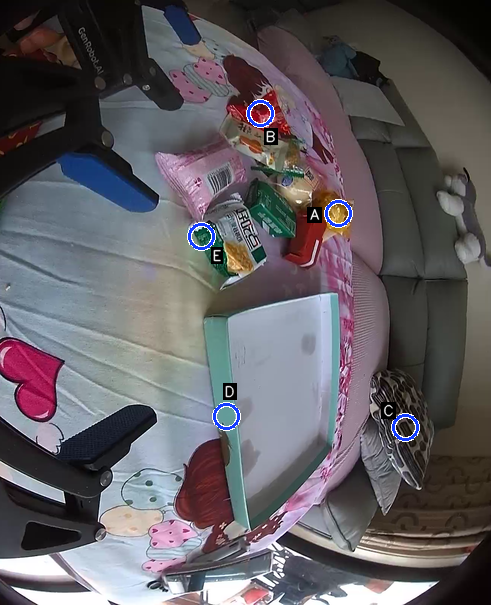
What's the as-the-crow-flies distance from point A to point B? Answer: 17.3 cm.
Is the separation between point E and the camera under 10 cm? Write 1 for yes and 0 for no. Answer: 0
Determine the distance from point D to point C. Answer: 64.6 cm.
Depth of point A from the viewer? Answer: 27.6 cm.
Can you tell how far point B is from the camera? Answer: 21.9 cm.
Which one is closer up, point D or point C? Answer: Point D.
